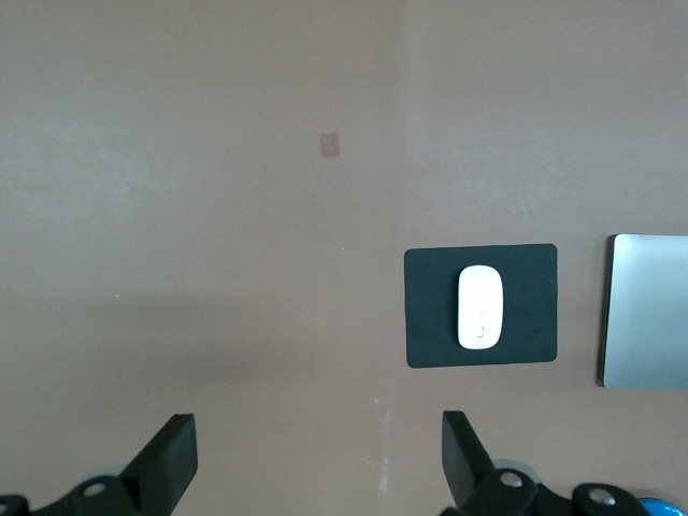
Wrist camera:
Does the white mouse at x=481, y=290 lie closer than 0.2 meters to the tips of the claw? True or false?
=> False
